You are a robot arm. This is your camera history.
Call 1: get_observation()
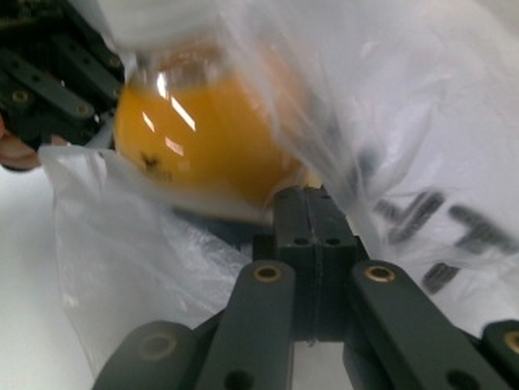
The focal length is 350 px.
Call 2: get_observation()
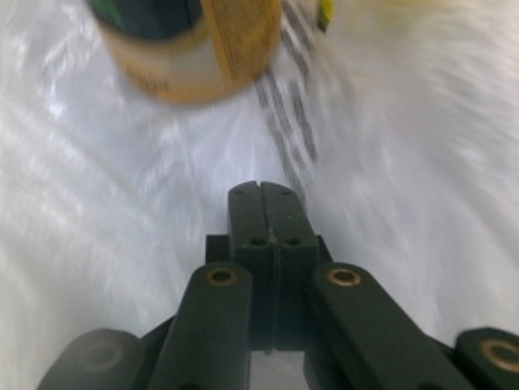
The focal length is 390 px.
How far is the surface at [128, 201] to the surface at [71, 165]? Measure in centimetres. 3.3
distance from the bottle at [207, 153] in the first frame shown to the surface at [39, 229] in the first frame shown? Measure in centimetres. 23.4
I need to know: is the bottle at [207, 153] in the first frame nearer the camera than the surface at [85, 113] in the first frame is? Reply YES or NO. YES
